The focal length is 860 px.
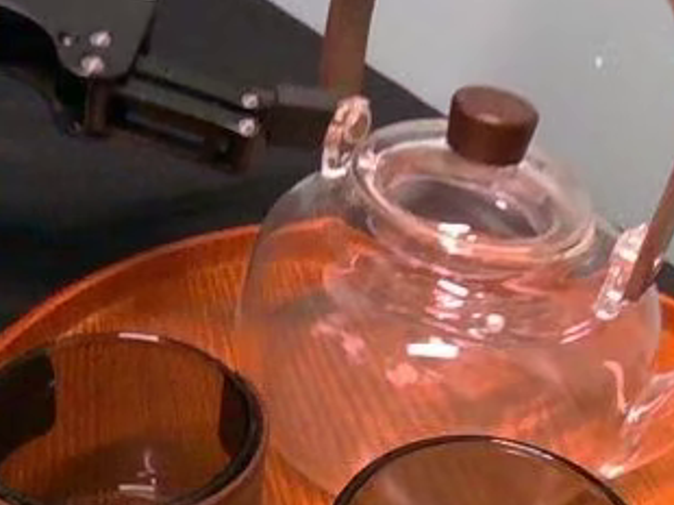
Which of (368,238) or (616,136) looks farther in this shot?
(616,136)

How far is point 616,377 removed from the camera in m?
0.25

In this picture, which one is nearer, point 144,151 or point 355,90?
point 355,90

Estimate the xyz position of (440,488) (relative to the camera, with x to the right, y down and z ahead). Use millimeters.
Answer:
(23, 53, 188)

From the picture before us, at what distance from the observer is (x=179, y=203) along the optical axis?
1.438 ft

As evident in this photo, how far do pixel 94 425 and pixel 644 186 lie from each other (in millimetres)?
353

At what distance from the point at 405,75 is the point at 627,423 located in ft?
1.43

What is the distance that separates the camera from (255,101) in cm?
26.5

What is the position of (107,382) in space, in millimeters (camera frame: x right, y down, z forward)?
(-63, 36, 245)

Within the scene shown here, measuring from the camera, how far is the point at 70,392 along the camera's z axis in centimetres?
24.1

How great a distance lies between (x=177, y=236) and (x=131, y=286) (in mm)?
62

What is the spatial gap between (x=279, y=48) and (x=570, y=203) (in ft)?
1.43

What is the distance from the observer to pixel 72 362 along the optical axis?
23.8 centimetres

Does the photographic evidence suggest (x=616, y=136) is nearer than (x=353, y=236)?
No

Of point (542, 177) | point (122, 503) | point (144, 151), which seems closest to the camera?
point (122, 503)

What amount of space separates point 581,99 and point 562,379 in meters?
0.31

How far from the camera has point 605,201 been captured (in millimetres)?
511

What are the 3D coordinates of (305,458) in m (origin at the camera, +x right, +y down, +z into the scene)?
(-0.010, 0.065, 0.268)

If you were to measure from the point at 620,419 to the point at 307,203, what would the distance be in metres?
0.12

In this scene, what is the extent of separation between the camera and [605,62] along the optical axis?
495 millimetres

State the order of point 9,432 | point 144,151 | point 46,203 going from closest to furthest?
1. point 9,432
2. point 46,203
3. point 144,151

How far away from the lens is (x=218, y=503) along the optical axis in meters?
0.20

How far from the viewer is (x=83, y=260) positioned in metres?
0.39
